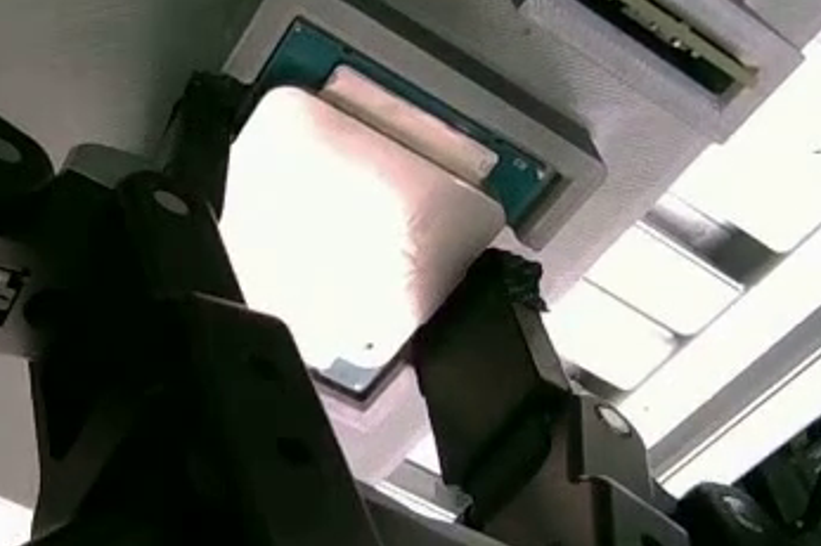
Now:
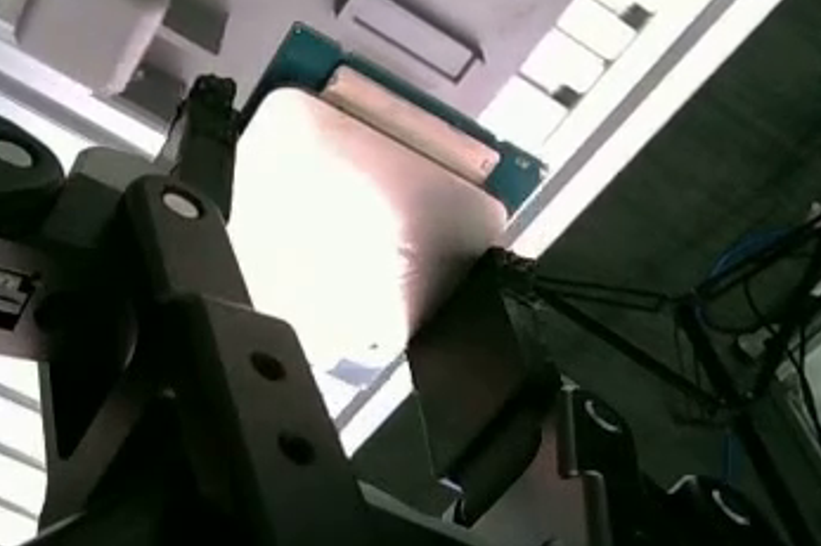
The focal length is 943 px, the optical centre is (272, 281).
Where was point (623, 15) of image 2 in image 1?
[718, 258]
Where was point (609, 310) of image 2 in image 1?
hidden
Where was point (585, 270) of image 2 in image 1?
hidden
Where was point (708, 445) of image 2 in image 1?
hidden
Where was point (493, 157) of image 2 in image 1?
moved
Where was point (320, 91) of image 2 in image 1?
moved
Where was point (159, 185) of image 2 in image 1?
on the gripper
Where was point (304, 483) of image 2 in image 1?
on the gripper
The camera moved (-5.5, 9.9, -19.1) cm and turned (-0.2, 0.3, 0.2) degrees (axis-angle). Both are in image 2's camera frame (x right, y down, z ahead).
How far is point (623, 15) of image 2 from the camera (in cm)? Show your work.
Match in image 1: (718, 258)
Lens distortion: small
Without the rotation = (718, 258) rotated by (0.2, -0.3, -0.2) degrees = (712, 253)
Parallax in y = 253 - 15 = 238 px
Pixels from centre = 253 - 281 = -28 px
Depth = (focal length * move down - pixels from centre * move ahead) / parallax = (943 * 9.9 - (-28) * (-19.1)) / 238 = (9335.7 - 534.8) / 238 = 8800.9 / 238 = 37.0 cm
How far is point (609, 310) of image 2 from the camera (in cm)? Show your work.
Match in image 1: hidden, so can't triangulate
Depth by eye: about 139.0 cm
